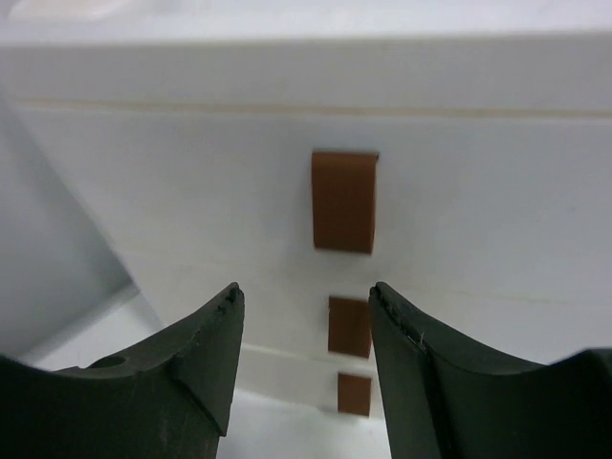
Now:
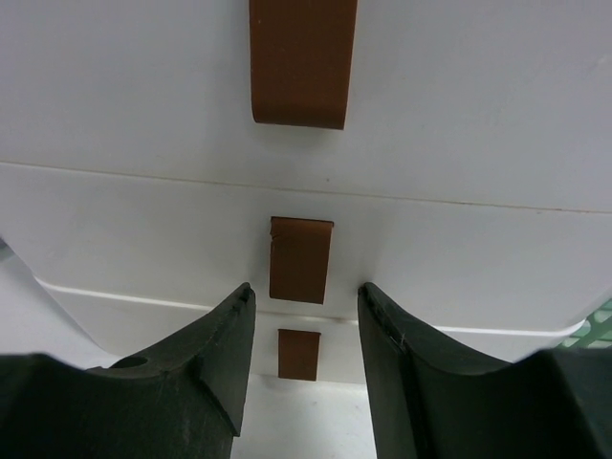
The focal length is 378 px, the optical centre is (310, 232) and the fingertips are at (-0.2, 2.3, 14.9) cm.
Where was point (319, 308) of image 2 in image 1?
[367, 360]
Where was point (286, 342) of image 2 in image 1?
[344, 384]
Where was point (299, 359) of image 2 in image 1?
[356, 395]
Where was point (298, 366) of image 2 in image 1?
[355, 401]
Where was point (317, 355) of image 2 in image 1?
[370, 395]
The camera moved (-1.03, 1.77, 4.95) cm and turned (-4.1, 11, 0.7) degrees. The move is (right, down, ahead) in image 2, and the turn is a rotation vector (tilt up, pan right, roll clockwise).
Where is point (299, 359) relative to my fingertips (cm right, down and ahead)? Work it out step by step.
Match in image 1: (356, 395)
Lens distortion: small
With the camera's turn undone = (356, 395) rotated by (4.1, -11, -0.7) degrees = (285, 363)
Parallax in x = 285 - 299 = -14 px
Pixels from centre = 285 - 310 = -25 px
Depth = (focal length * move right - pixels from centre * move ahead) / parallax = (378 * (-1.03) - (-25) * 4.95) / (-14) = (-389.34 - (-123.75)) / (-14) = -265.59 / (-14) = 19.0 cm
Right of the camera = (x - centre x) * depth / focal length = (299 - 310) * 19.0 / 378 = -0.6 cm
Down from the camera = (y - centre y) * depth / focal length = (359 - 232) * 19.0 / 378 = 6.4 cm
From the fingertips = (right, down, depth) - fingertips = (-0.6, 6.4, 19.0) - (-0.2, 2.3, 14.9) = (-0.4, 4.1, 4.1) cm
Would the fingertips close on that exact spot? no
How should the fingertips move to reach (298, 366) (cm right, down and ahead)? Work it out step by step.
Match in image 1: (355, 401)
Lens distortion: small
With the camera's turn undone = (355, 401) rotated by (4.1, -11, -0.7) degrees = (284, 369)
Parallax in x = 284 - 298 = -14 px
Pixels from centre = 284 - 310 = -26 px
Depth = (focal length * move right - pixels from centre * move ahead) / parallax = (378 * (-1.03) - (-26) * 4.95) / (-14) = (-389.34 - (-128.7)) / (-14) = -260.64 / (-14) = 18.6 cm
Right of the camera = (x - centre x) * depth / focal length = (298 - 310) * 18.6 / 378 = -0.6 cm
Down from the camera = (y - centre y) * depth / focal length = (366 - 232) * 18.6 / 378 = 6.6 cm
From the fingertips = (right, down, depth) - fingertips = (-0.6, 6.6, 18.6) - (-0.2, 2.3, 14.9) = (-0.4, 4.3, 3.7) cm
Would the fingertips close on that exact spot? no
